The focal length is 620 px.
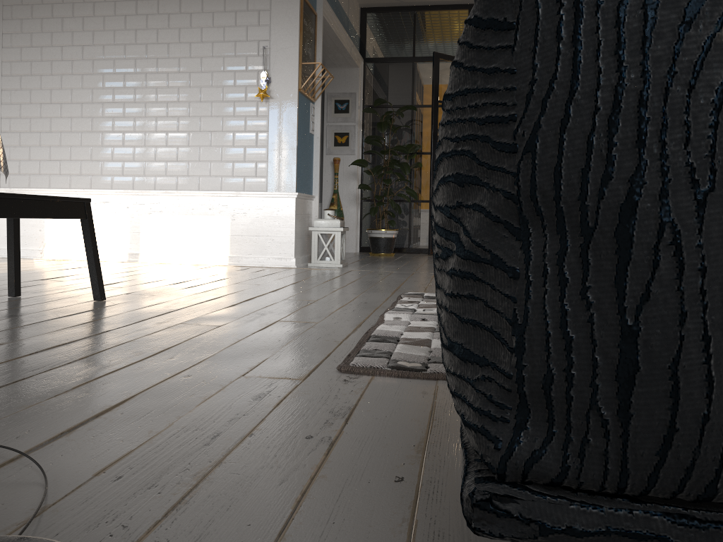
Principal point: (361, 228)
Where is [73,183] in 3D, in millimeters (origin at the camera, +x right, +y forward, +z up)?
(-2409, 5230, 373)

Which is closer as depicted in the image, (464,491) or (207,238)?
(464,491)

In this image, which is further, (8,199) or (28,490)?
(8,199)

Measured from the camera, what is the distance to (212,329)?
2.14 meters

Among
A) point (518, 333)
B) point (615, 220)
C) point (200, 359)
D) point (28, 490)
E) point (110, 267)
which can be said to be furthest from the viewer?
point (110, 267)

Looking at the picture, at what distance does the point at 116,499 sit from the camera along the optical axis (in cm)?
85

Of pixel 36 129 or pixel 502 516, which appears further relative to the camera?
pixel 36 129

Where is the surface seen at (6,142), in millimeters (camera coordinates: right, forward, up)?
(-3035, 5333, 736)

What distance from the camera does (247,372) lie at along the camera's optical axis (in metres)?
1.57

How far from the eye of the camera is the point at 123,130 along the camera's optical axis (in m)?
5.15

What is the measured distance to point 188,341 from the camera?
1.92 metres

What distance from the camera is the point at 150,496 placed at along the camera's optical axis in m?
0.86

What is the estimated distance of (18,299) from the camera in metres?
2.78

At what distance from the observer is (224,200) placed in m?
5.04

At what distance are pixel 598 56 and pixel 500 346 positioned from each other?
203mm

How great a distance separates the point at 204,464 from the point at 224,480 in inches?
3.1

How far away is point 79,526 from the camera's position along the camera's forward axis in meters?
0.77

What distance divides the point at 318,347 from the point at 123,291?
5.58 ft

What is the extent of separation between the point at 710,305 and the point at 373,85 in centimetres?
750

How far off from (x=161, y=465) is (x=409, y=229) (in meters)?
6.69

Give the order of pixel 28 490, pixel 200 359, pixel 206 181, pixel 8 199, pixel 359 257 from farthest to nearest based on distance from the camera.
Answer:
pixel 359 257 → pixel 206 181 → pixel 8 199 → pixel 200 359 → pixel 28 490

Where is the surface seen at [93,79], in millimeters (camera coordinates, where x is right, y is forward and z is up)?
(-2228, 5193, 1239)

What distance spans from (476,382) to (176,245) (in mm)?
4925
